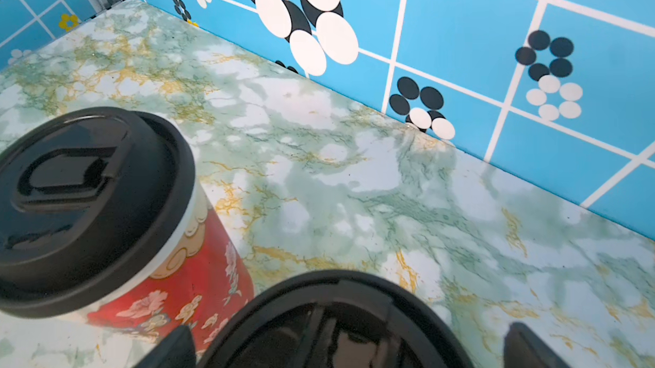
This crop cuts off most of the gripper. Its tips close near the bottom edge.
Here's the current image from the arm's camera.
Getting the TCP in line with the red printed cup at (x=97, y=240) takes 8.6 cm to the left and 0.3 cm up.
In the pointing direction, the distance still to close between the jaws and the red printed cup at (x=97, y=240) is 3.4 cm.
